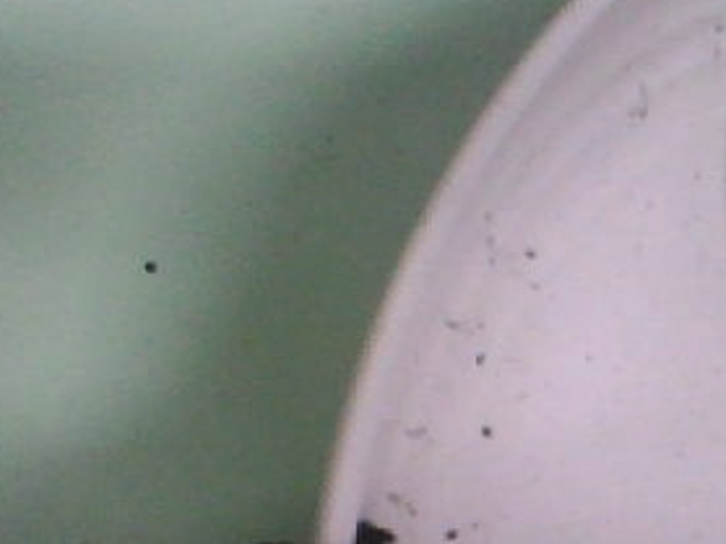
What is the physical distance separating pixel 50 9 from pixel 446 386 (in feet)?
0.268

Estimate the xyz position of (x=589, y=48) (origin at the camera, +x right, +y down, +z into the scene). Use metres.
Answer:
(0.028, -0.028, 0.163)

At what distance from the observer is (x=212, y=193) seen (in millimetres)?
186

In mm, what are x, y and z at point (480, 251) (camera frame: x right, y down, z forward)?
(14, -3, 159)

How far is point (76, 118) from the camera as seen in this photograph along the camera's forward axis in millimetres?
182

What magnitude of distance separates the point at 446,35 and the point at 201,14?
4.1 cm

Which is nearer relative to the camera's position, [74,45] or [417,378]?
[417,378]

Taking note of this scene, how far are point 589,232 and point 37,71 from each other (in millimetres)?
80

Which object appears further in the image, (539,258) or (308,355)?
(308,355)

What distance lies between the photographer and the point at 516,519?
6.25 inches

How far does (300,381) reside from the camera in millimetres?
184

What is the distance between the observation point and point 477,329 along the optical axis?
15.7 centimetres

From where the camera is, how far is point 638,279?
0.570ft

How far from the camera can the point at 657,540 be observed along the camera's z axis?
0.173 m

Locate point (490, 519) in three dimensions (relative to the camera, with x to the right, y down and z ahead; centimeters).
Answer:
(1.6, 3.0, 15.6)

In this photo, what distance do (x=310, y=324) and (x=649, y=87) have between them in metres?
0.058

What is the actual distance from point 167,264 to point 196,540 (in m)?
0.039

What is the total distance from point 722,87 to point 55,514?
10.9cm

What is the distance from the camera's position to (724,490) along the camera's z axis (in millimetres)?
180

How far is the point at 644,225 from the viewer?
0.175 meters
